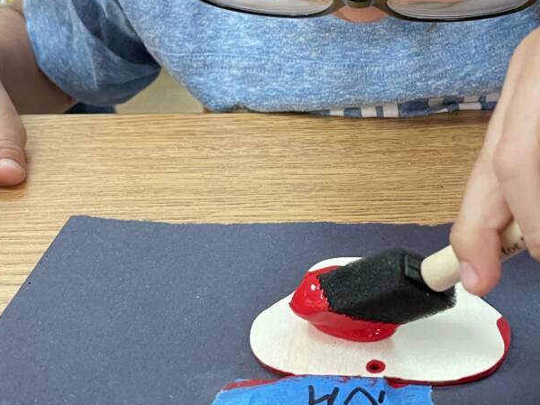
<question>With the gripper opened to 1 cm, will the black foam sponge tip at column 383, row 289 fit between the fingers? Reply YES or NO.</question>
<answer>NO</answer>
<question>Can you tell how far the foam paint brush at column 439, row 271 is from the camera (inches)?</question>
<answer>14.9 in</answer>
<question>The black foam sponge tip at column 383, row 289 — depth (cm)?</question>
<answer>38.5 cm</answer>
